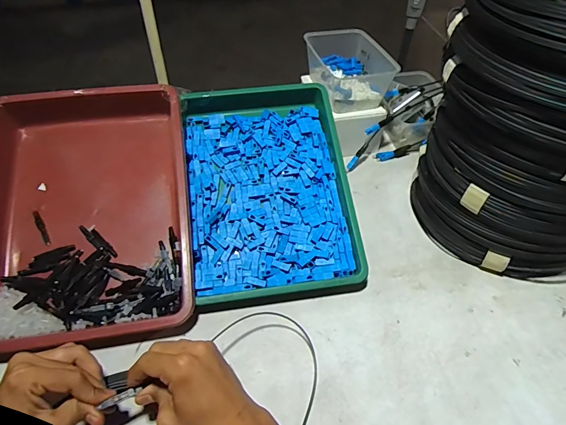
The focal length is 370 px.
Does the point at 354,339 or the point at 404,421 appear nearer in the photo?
the point at 404,421

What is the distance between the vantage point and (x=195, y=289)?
455 mm

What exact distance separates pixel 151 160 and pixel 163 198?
6.5 centimetres

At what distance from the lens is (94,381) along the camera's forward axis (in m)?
0.355

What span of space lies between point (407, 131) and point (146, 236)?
1.618ft

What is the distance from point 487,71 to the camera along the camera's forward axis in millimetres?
377

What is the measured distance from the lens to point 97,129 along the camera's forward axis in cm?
57.5

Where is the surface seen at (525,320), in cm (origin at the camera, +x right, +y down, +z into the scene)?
(30.4, 13.6, 47.1)

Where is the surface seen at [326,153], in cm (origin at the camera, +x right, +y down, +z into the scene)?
(6.6, -9.0, 56.2)

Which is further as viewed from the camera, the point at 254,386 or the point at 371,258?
the point at 371,258

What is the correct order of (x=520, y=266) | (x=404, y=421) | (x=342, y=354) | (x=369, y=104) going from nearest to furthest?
(x=404, y=421)
(x=342, y=354)
(x=520, y=266)
(x=369, y=104)

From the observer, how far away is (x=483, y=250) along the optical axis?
0.496m

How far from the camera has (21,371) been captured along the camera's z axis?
30.8 centimetres

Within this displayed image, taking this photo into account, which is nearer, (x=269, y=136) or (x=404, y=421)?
(x=404, y=421)

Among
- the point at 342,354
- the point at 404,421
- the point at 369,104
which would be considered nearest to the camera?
the point at 404,421

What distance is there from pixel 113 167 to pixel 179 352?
0.331 m

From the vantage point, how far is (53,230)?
49.5cm

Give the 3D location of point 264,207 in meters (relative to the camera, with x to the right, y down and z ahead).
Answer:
(-0.027, -0.008, 0.533)

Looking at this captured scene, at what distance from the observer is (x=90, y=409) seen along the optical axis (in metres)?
0.334

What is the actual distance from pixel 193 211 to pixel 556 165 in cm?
42.8

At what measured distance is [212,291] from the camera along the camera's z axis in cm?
46.8

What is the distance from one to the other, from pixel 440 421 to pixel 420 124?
487 mm

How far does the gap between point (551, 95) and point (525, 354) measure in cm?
29.5
